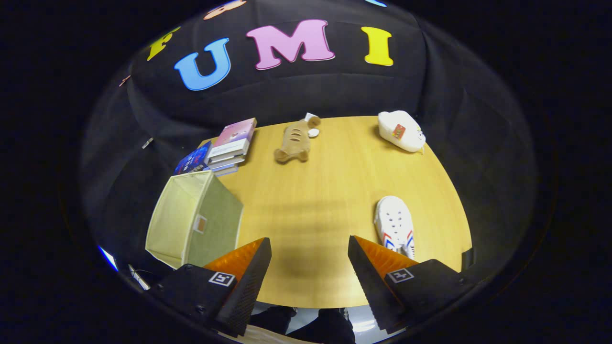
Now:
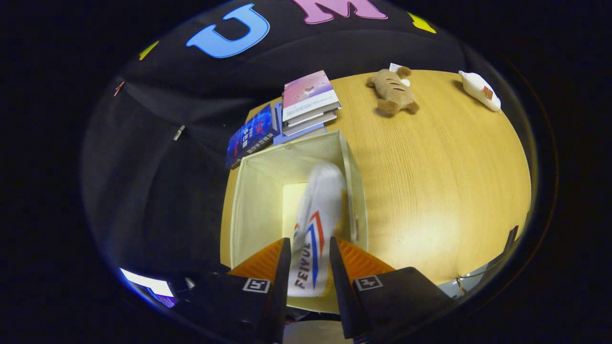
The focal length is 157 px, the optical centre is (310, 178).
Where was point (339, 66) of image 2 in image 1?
[275, 112]
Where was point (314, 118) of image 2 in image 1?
[228, 159]
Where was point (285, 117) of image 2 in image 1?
[210, 155]
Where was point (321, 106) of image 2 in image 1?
[231, 151]
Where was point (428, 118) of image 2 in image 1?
[315, 165]
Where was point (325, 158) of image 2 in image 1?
[208, 188]
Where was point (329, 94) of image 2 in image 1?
[241, 142]
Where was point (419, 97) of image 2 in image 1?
[320, 145]
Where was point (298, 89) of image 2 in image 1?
[229, 132]
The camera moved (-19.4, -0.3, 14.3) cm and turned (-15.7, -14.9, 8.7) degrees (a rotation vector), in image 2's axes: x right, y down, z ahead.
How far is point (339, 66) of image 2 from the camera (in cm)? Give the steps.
Same point in image 1: (275, 112)
Lens distortion: too large to triangulate
Estimated depth ≈ 48.7 cm
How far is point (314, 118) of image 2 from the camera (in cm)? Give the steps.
Same point in image 1: (228, 159)
Lens distortion: too large to triangulate
Estimated depth ≈ 38.2 cm
